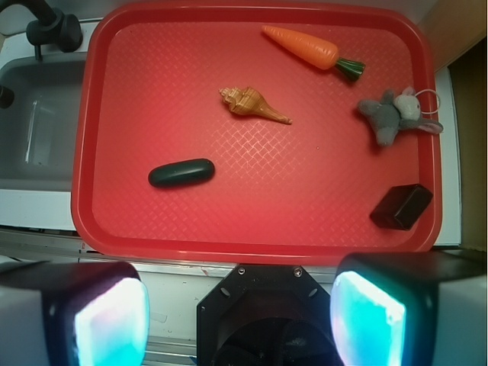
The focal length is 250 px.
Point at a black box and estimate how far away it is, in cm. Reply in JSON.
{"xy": [402, 206], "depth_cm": 23.4}
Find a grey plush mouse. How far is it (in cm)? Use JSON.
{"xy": [393, 113], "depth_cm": 26.1}
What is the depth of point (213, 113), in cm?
28.9
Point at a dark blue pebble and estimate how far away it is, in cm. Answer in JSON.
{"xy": [182, 174], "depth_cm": 26.9}
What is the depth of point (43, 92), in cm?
32.0
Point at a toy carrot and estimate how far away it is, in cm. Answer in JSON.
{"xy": [305, 46], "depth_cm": 27.9}
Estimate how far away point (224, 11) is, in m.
0.289
